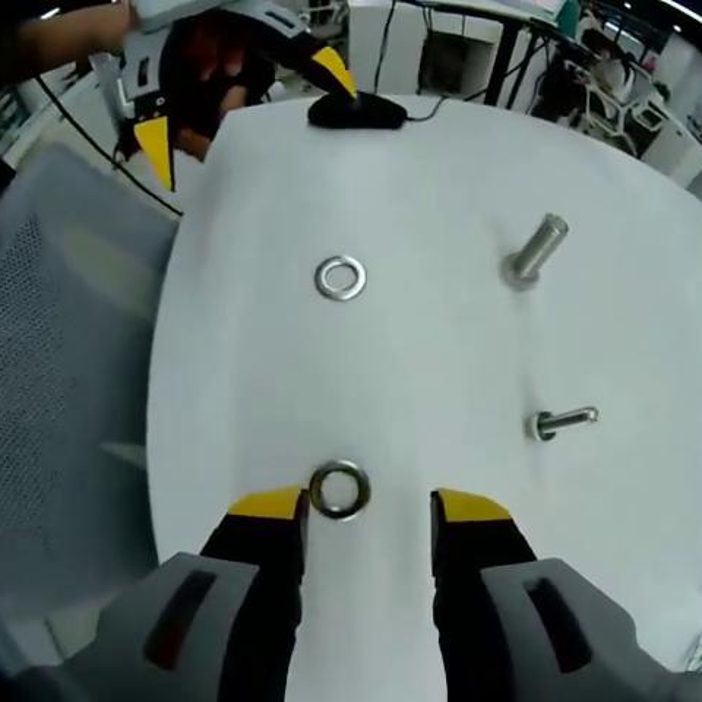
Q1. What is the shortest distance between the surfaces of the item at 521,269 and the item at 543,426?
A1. around 91 mm

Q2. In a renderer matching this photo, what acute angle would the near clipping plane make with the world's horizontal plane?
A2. around 19 deg

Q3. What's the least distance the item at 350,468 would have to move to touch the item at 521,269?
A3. around 167 mm

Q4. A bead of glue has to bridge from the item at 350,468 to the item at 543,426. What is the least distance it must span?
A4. around 105 mm

